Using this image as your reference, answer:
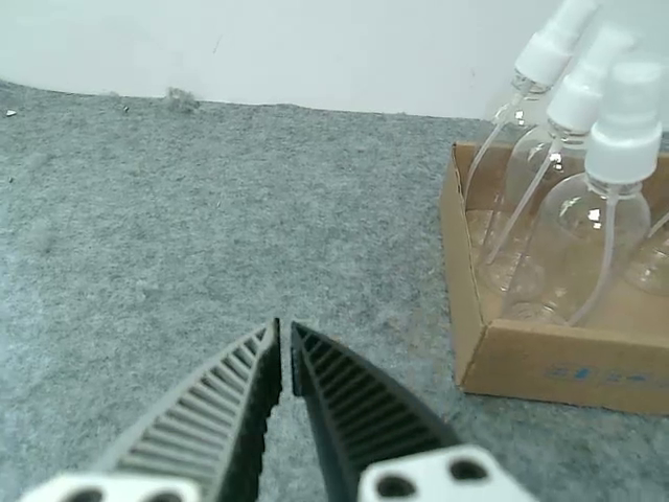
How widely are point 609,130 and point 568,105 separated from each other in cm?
4.4

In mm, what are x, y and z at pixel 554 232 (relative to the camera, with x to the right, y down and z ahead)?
(106, -10, 226)

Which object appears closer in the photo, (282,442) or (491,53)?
(282,442)

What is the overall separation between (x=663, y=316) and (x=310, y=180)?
26.2 cm

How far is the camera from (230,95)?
0.493 m

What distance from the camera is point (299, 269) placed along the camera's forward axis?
0.314 metres

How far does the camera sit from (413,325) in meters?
0.281

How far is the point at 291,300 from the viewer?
11.53 inches

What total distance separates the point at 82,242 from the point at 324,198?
0.180m

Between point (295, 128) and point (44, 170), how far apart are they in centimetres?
22.3

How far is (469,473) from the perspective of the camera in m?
0.075

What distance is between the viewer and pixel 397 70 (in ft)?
1.466

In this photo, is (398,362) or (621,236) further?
(398,362)

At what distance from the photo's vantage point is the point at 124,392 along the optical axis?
0.818ft

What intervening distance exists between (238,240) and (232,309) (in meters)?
0.065

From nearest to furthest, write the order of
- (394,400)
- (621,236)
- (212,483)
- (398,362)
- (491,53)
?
(212,483) → (394,400) → (621,236) → (398,362) → (491,53)

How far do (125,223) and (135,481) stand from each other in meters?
0.313

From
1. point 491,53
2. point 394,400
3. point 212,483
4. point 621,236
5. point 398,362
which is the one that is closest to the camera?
point 212,483

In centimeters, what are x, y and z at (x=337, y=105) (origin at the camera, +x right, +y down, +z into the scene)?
(0.4, -15.2, 48.2)

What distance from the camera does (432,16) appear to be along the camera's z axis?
0.410 meters

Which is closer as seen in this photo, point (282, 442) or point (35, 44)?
point (282, 442)

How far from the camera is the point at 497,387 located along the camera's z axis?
0.235m

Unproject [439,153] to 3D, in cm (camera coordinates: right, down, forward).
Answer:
(9.6, -9.0, 42.4)
